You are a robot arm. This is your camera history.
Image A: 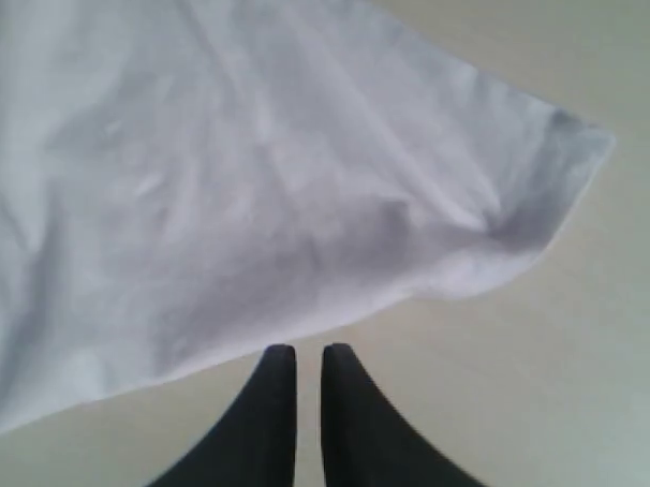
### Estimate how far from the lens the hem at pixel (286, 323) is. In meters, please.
0.229 m

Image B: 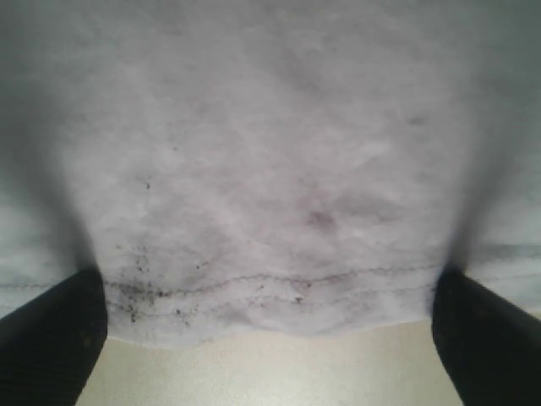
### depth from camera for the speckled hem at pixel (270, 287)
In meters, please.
0.122 m

